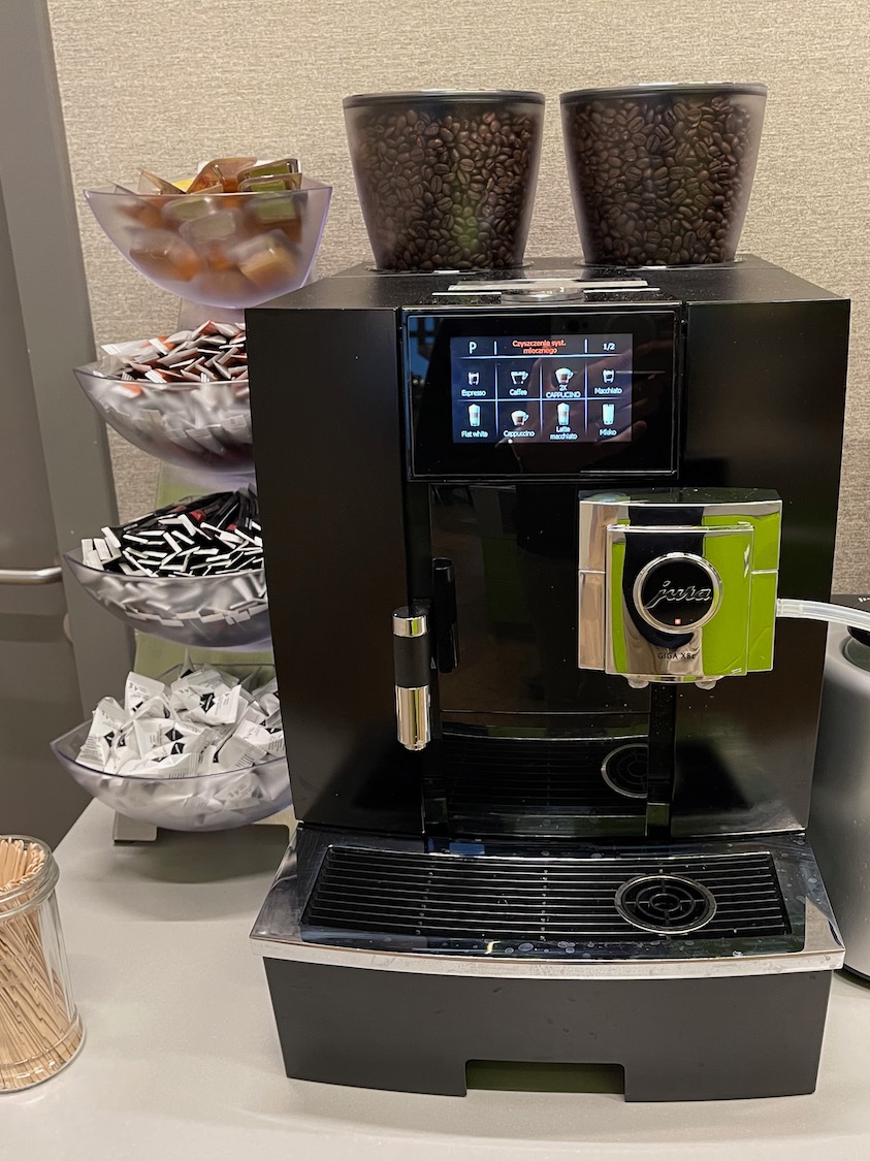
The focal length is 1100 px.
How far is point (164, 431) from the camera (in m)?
0.840
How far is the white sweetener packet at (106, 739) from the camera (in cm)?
91.1
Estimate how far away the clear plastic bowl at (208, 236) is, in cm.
86.7
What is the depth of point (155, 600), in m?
0.856
